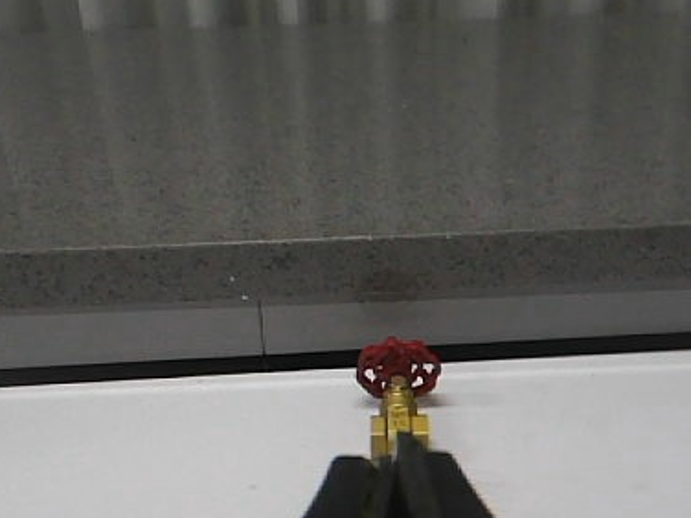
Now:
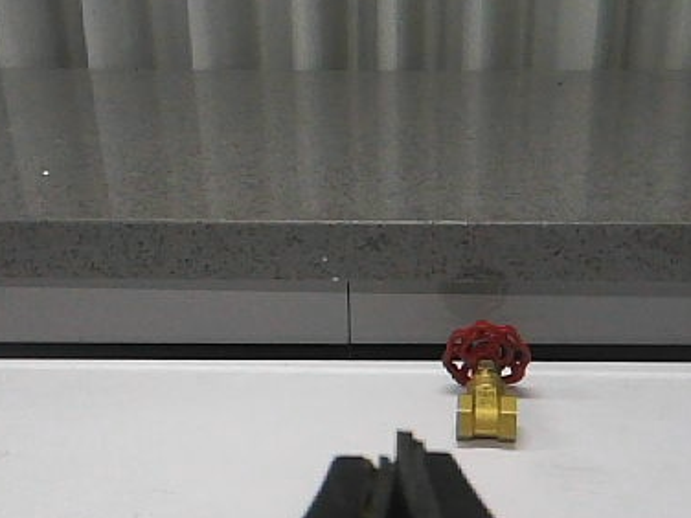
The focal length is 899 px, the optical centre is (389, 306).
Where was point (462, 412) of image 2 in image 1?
[375, 435]
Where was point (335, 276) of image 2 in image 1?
[244, 295]
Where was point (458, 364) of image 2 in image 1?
[371, 377]
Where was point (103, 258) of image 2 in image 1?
[2, 289]
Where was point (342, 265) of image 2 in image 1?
[250, 284]
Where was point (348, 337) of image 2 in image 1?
[261, 348]
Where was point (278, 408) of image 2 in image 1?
[195, 435]
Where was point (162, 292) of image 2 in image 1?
[68, 318]
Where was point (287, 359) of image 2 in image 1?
[202, 373]
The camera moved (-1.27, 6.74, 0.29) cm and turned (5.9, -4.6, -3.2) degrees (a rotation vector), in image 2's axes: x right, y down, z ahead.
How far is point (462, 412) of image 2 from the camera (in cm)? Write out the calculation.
Same point in image 1: (375, 435)
Lens distortion: small
With the camera's turn undone = (375, 435) rotated by (-5.9, 4.6, 3.2) degrees = (438, 533)
Disparity in y = 533 - 412 = 121 px
Pixels from centre = 533 - 306 = 227 px
Depth = (focal length · move down - pixels from centre · move ahead) / disparity = (899 · 6.74 - 227 · 0.29) / 121 = (6059.26 - 65.83) / 121 = 5993.43 / 121 = 49.5 cm
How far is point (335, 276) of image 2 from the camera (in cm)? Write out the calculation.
Same point in image 1: (244, 295)
Lens distortion: small
With the camera's turn undone = (244, 295) rotated by (-5.9, 4.6, 3.2) degrees = (315, 381)
Disparity in y = 381 - 276 = 105 px
Pixels from centre = 381 - 306 = 75 px
Depth = (focal length · move down - pixels from centre · move ahead) / disparity = (899 · 6.74 - 75 · 0.29) / 105 = (6059.26 - 21.75) / 105 = 6037.51 / 105 = 57.5 cm
